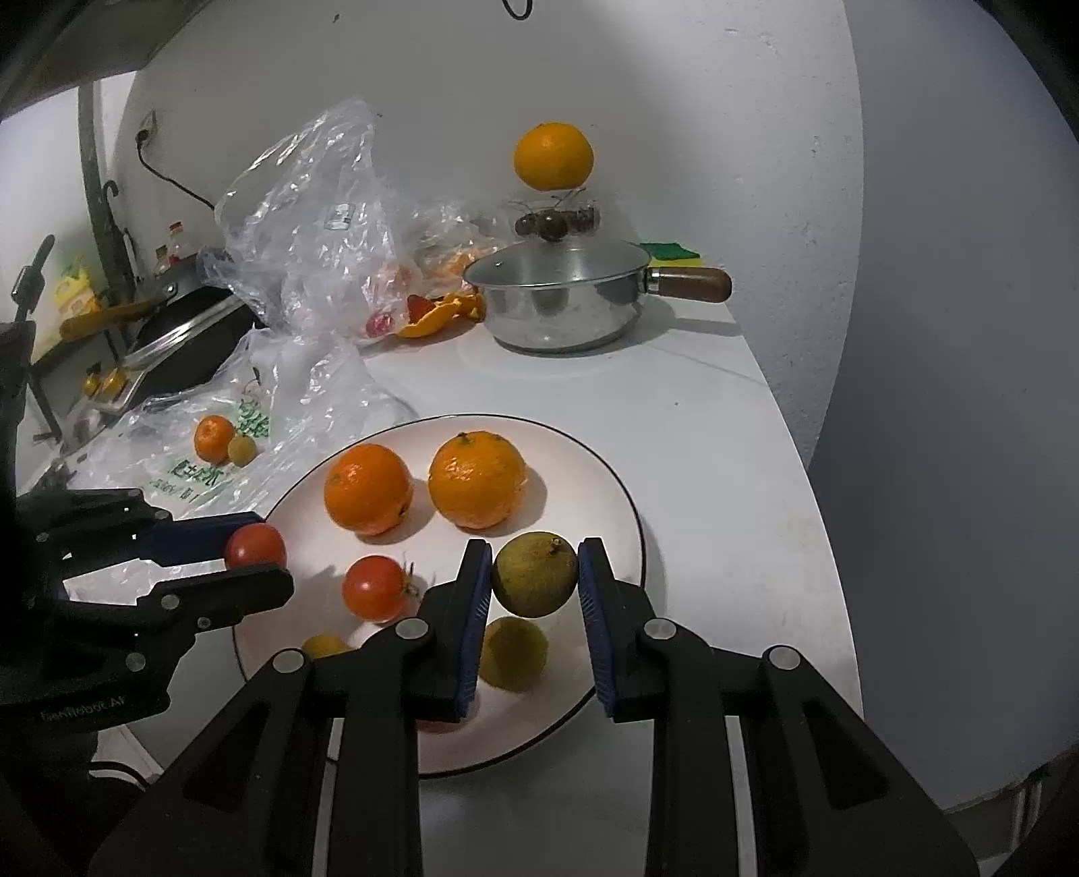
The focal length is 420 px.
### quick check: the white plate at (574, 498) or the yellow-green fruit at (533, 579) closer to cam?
The yellow-green fruit.

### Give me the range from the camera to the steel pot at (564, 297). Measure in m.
0.293 meters.

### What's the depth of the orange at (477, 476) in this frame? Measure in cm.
16.9 centimeters.

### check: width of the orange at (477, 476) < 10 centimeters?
Yes.

